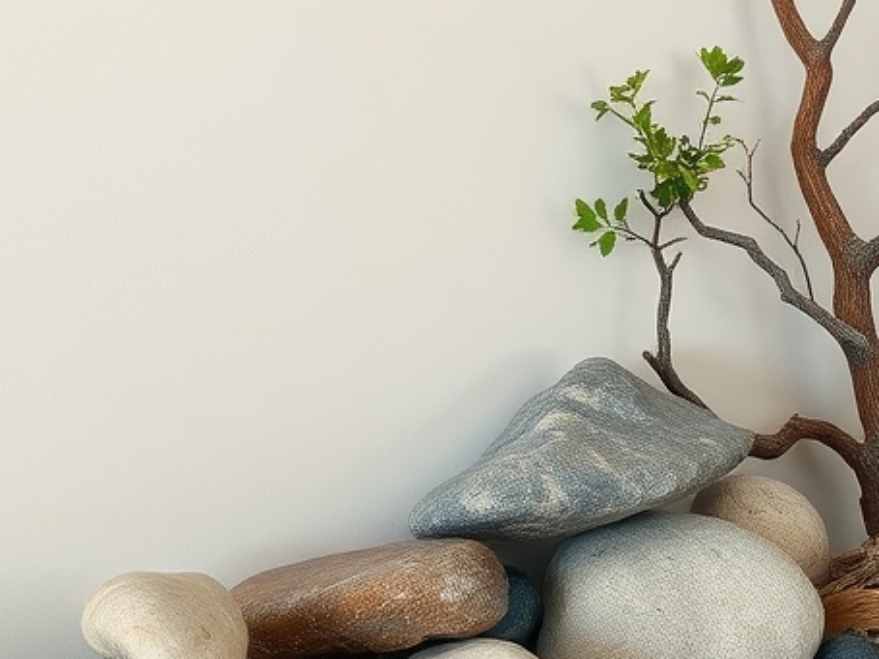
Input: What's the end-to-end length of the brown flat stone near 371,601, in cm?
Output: Approximately 15.9 centimeters
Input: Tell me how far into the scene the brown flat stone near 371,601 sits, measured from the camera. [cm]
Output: Approximately 139.1 centimeters
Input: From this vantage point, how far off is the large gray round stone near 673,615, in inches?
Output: Approximately 59.1 inches
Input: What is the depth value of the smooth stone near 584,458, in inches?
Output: Approximately 59.3 inches
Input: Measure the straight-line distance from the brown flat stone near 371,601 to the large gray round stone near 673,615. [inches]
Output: Approximately 8.6 inches
